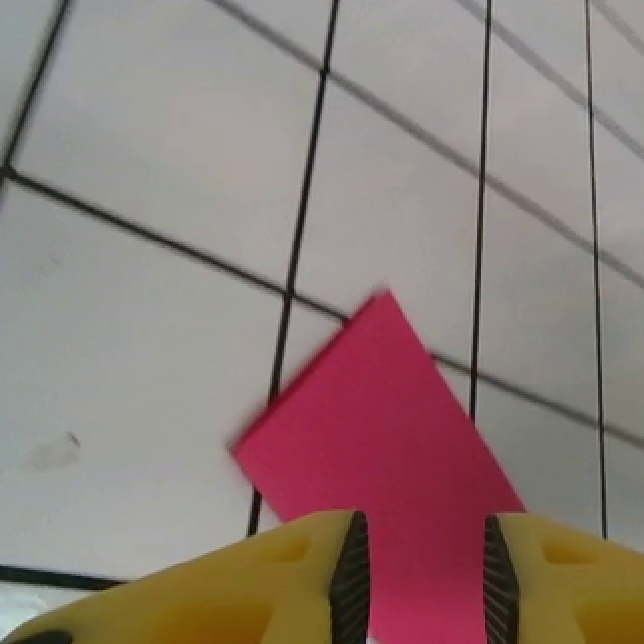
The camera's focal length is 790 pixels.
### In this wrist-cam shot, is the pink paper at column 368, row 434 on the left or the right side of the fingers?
I'm going with left.

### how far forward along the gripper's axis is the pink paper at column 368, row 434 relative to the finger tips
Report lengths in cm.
About 15.8 centimetres.

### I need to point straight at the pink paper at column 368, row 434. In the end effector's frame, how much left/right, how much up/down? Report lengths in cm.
Shift 1.9 centimetres to the left and 11.0 centimetres down.

